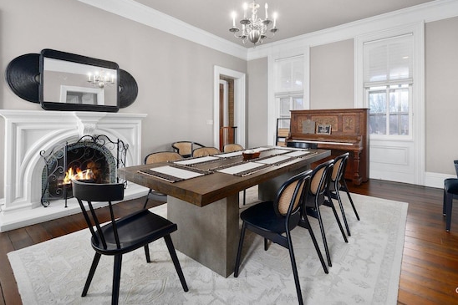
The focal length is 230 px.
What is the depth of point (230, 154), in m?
2.72
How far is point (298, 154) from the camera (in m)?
2.73
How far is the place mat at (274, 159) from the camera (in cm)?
232.6
